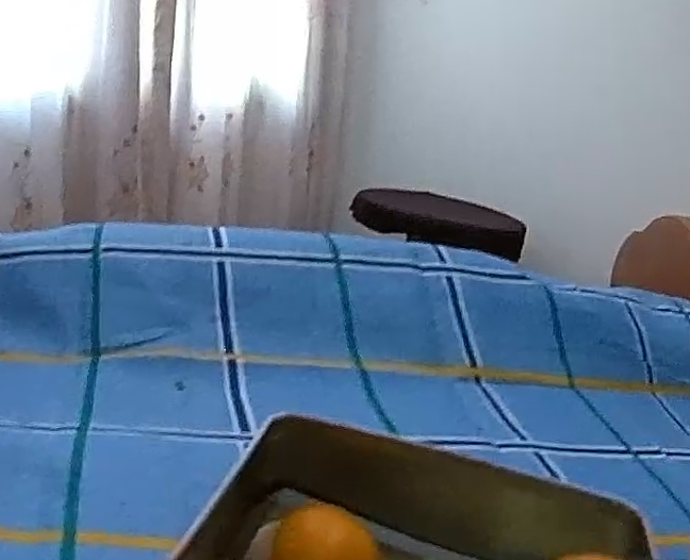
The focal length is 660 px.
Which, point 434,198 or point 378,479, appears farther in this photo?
point 434,198

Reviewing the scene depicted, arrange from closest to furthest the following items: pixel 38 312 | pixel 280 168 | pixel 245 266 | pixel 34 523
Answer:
pixel 34 523 → pixel 38 312 → pixel 245 266 → pixel 280 168

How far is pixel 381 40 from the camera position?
2533mm

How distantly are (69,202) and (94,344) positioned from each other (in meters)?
1.058

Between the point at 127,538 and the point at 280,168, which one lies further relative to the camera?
the point at 280,168

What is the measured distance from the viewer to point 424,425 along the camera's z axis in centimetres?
34.2

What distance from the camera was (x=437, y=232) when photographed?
6.875 ft

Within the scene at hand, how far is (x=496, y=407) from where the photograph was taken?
0.376m

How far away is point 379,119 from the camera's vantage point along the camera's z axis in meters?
2.606

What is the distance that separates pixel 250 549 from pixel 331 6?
7.781ft

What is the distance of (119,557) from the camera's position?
203mm

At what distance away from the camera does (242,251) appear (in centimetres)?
41.8

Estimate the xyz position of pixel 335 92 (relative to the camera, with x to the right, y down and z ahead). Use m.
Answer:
(-0.009, -0.721, 2.422)

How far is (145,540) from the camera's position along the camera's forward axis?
0.215m

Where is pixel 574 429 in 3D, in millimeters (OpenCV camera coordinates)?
(140, 81, 369)

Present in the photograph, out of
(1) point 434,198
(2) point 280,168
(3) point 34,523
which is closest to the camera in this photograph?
(3) point 34,523

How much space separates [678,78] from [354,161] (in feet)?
4.560

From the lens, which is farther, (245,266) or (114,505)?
(245,266)

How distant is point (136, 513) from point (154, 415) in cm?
8.4

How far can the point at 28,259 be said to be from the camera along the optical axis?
380 mm

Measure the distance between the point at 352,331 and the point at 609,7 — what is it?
2440mm

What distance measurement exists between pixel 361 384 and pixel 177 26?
1.356 meters

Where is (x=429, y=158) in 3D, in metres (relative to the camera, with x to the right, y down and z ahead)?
(0.349, -0.500, 2.600)
